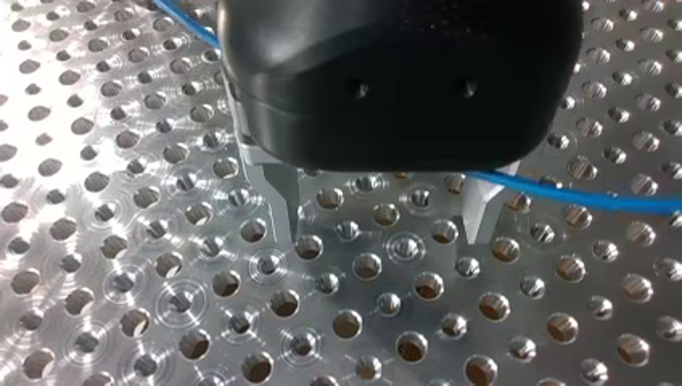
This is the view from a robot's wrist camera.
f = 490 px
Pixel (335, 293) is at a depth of 152 mm.
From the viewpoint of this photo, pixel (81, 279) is 156 mm away.
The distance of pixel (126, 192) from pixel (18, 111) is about 64 mm.
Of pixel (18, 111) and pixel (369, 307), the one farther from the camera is pixel (18, 111).
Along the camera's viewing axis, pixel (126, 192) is 172 mm out.
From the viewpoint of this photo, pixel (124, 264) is 158 mm away.
